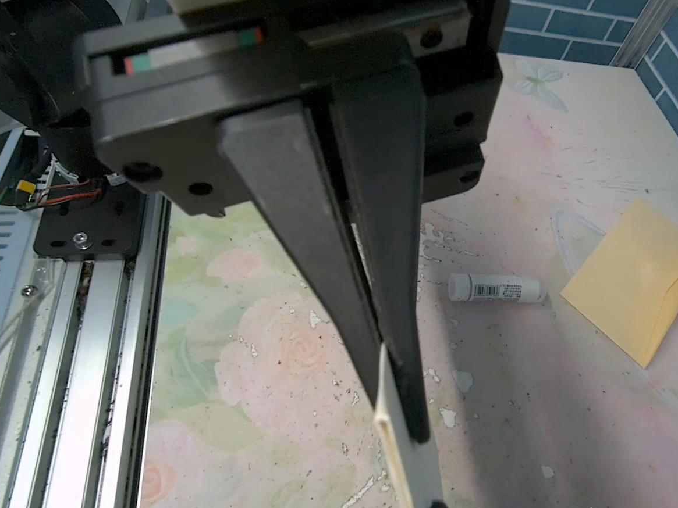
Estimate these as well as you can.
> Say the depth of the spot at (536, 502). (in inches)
10.9
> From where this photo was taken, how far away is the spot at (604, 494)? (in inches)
11.0
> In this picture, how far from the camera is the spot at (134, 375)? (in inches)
13.2
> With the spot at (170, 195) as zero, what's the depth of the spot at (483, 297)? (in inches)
9.3
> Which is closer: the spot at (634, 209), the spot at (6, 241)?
spot at (6, 241)
